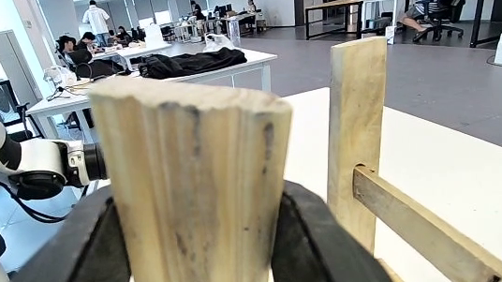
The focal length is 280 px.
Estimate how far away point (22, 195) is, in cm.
40.5
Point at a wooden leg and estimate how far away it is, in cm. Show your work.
Position in the image: (357, 97)
Edge pixels: (329, 142), (379, 144)
Size in pixels = sqrt((379 - 329)^2 + (144 - 142)^2) = 50 px
Real size ≈ 3.6 cm
Depth = focal length * real size / size in pixels = 280 * 3.6 / 50 = 20.2 cm
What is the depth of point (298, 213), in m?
0.069
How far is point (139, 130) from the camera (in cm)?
6.7
